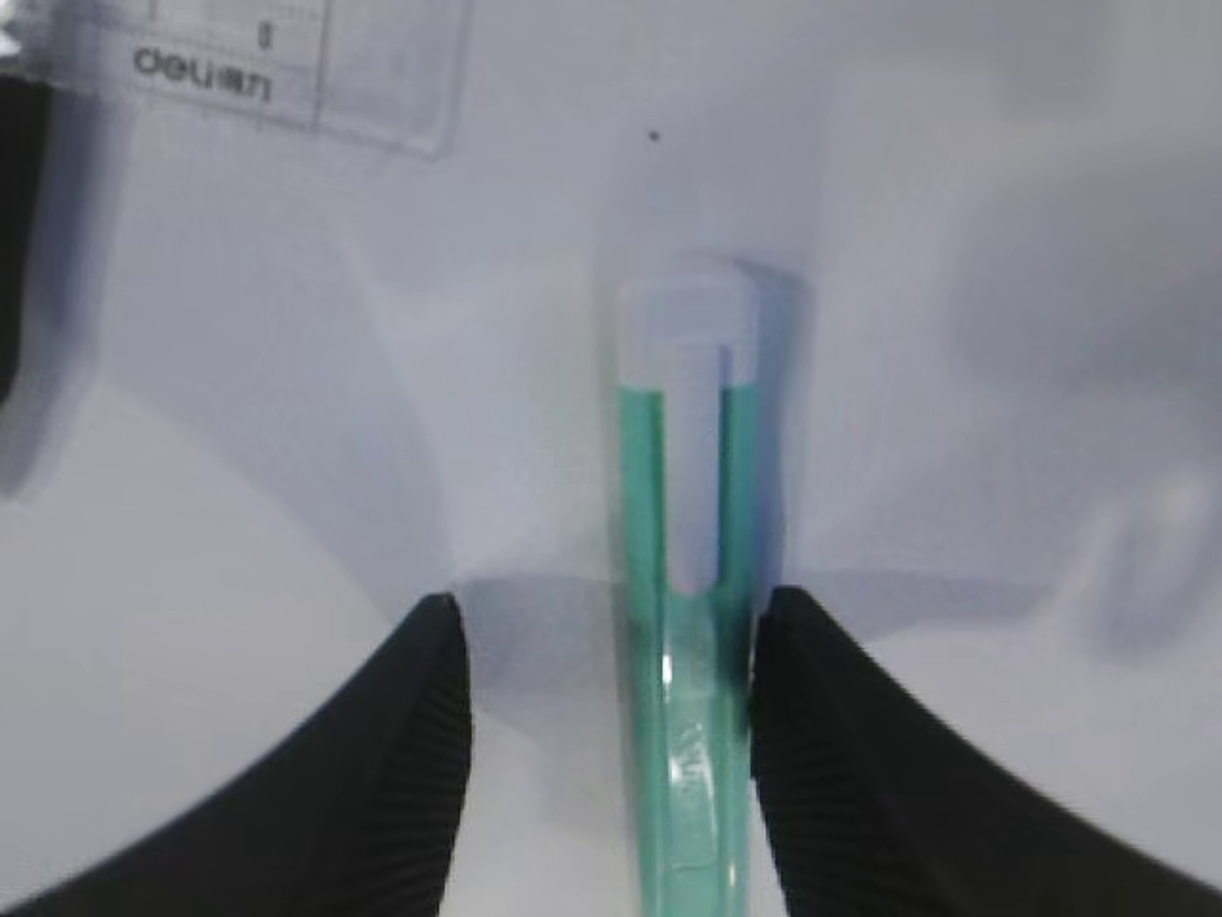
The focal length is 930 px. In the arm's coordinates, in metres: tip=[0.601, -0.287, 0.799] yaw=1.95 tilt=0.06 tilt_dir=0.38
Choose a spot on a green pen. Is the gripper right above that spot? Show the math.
Green pen: pixel (688, 575)
Spot straight below the gripper: (605, 603)
Error right in the image ~ 0.009 m
Error up in the image ~ 0.012 m
Image right, in the arm's axes = (cos(yaw), sin(yaw)) = (cos(1.95), sin(1.95)) = (-0.370, 0.929)
Image up, in the arm's axes = (-sin(yaw), cos(yaw)) = (-0.929, -0.370)
Move = error right * image right + error up * image up = 0.009 * (-0.370, 0.929) + 0.012 * (-0.929, -0.370) = (-0.014, 0.004) m
Goal = tip + move = (0.601, -0.287) + (-0.014, 0.004) = (0.587, -0.283) m
Length of the move = sqrt((-0.014)**2 + 0.004**2) = 0.015 m
Lined up (within 0.02 m)? 0.015 < 0.02, so yes
